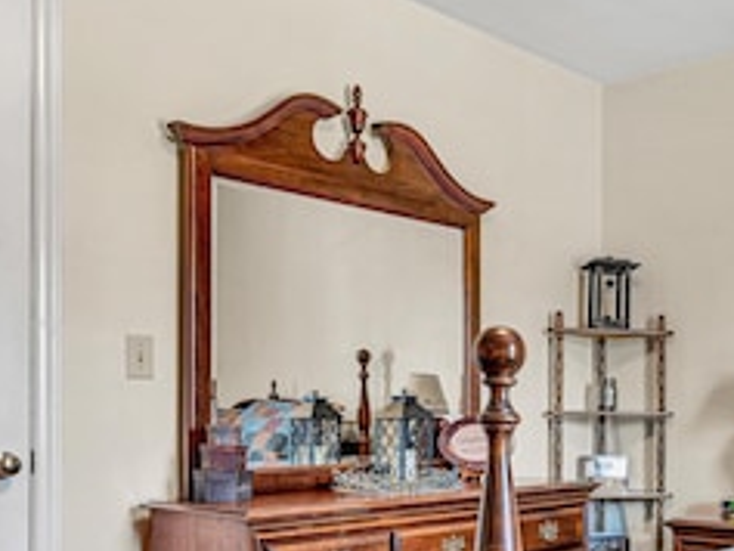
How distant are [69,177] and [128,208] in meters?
0.16

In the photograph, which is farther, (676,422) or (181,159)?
(676,422)

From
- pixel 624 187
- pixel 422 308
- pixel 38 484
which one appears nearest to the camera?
pixel 38 484

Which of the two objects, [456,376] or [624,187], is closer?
[456,376]

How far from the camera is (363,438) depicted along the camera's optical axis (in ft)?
10.1

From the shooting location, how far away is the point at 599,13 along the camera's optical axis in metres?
3.48

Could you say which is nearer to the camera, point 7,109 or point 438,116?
point 7,109

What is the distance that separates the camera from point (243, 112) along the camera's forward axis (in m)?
3.01

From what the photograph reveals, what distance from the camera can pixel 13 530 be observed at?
97.4 inches

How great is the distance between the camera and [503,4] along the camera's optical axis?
348 centimetres

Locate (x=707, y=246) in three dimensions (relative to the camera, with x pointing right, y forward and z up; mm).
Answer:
(1359, 3700, 133)

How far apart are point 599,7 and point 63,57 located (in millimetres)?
1742

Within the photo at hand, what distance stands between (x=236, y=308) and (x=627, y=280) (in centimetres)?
176

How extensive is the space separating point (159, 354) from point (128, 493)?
37 cm

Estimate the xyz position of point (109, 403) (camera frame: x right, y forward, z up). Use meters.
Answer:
(-0.62, 2.66, -0.34)

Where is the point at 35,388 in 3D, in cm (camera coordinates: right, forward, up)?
(-76, 254, -29)

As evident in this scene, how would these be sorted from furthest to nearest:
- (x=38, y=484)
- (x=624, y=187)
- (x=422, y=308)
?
(x=624, y=187) → (x=422, y=308) → (x=38, y=484)

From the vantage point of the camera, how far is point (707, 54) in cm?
375

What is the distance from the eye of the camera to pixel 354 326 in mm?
3140

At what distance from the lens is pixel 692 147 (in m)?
3.82

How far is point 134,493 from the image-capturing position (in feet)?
8.77

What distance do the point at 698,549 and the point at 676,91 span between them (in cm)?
190

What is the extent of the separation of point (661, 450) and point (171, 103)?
7.19ft
